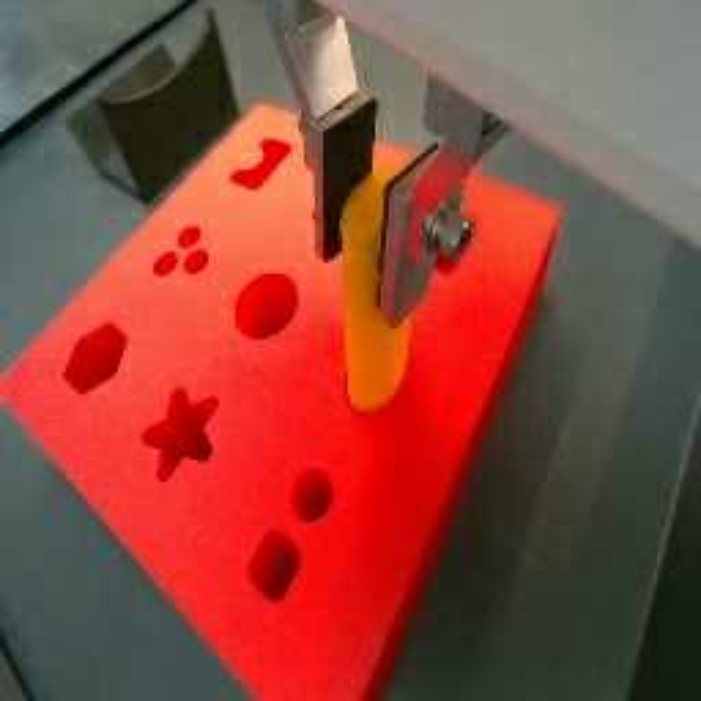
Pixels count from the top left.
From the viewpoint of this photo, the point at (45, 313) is 332 millimetres away.
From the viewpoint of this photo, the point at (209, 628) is 159 millimetres away.
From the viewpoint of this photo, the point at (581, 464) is 218 millimetres away.
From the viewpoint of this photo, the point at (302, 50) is 115 millimetres away.
